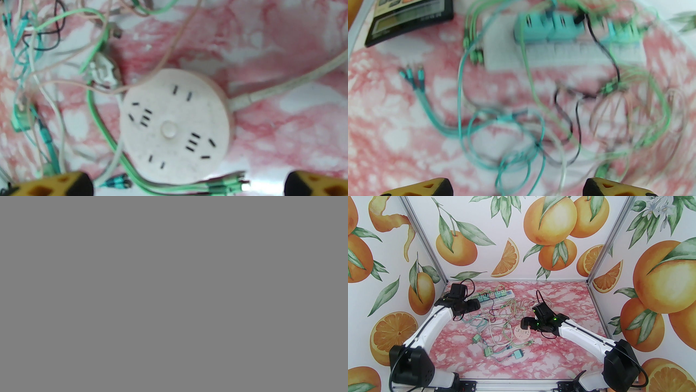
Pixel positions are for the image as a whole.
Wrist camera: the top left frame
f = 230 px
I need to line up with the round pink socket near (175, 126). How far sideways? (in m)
Left: 0.013 m.

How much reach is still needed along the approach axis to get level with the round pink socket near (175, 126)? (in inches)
3.4 in.

